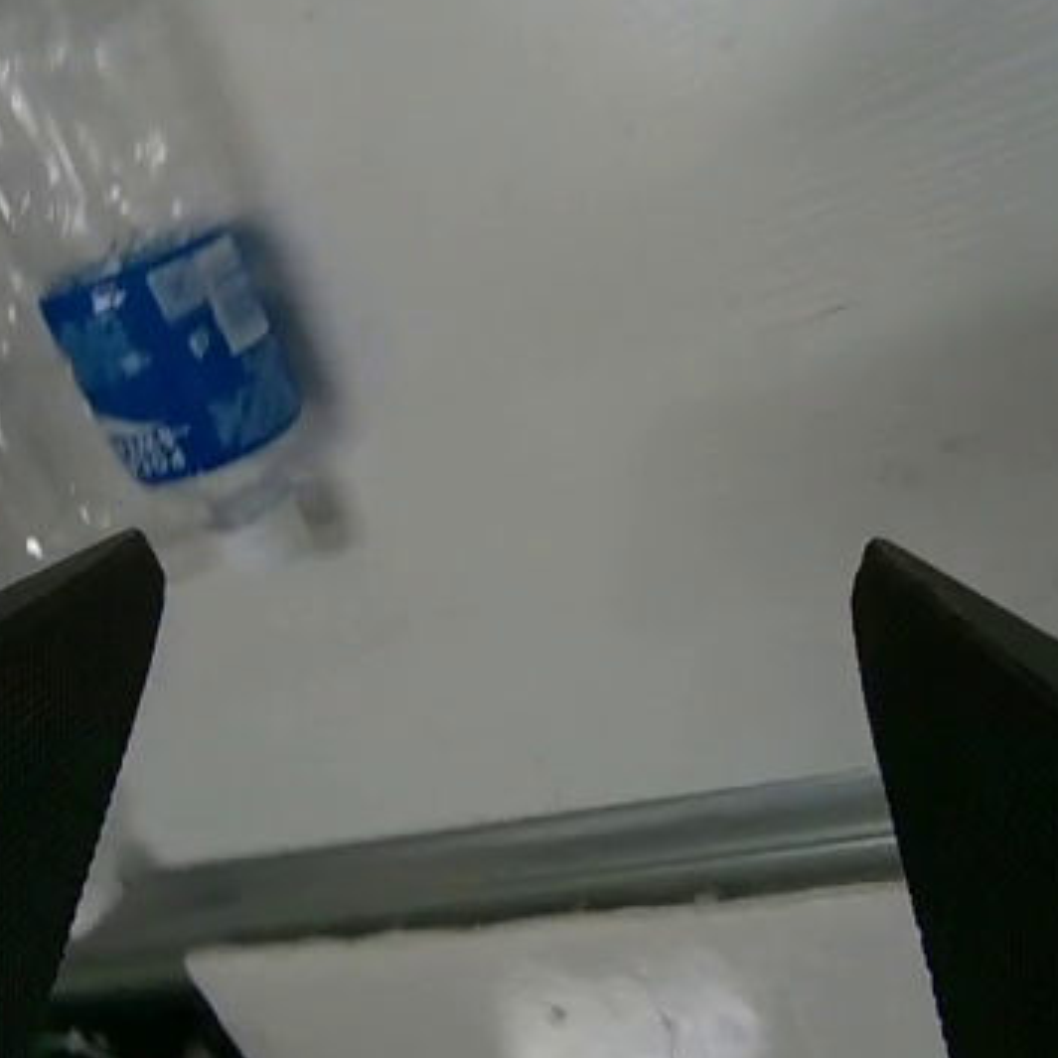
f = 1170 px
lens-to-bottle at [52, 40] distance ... 0.39 meters
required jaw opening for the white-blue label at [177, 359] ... 0.06 meters
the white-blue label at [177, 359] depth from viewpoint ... 0.35 meters
